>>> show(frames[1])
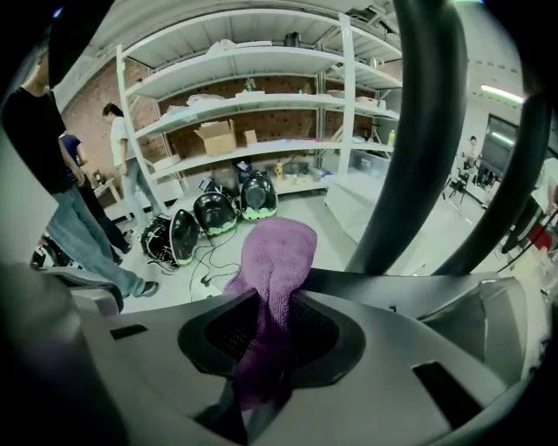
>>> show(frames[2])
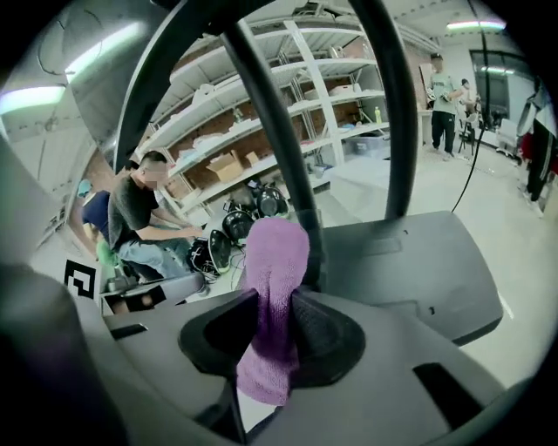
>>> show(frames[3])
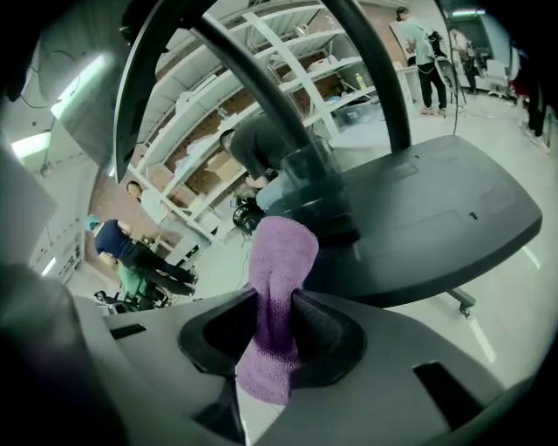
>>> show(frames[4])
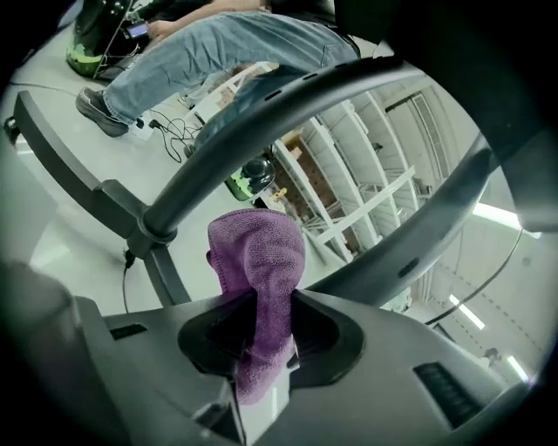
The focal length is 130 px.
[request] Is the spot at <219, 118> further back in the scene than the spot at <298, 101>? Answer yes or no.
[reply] yes
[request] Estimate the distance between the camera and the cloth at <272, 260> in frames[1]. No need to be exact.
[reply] ~10 cm
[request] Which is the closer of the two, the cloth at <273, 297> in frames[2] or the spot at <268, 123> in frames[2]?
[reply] the cloth at <273, 297> in frames[2]
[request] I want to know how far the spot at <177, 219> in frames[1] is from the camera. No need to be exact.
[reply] ~70 cm
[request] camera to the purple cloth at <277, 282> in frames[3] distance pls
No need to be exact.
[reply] ~10 cm
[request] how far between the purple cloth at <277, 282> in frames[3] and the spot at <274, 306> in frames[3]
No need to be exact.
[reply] ~2 cm
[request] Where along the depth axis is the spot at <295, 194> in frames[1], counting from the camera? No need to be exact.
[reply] ~161 cm
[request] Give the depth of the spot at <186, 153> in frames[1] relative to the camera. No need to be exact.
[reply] ~140 cm
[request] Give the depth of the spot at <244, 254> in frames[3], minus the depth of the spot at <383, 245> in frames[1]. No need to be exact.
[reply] 126 cm
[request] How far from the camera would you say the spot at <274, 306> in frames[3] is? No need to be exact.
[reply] ~9 cm
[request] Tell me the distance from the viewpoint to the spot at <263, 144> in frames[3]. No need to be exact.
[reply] ~73 cm
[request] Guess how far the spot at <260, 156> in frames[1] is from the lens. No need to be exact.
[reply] ~165 cm
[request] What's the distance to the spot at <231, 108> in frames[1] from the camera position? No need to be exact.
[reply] ~110 cm
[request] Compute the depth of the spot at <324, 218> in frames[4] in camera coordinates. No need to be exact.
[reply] ~136 cm
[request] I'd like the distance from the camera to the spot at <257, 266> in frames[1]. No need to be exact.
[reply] ~10 cm
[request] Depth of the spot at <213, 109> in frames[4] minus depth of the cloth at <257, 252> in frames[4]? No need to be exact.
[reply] ~143 cm
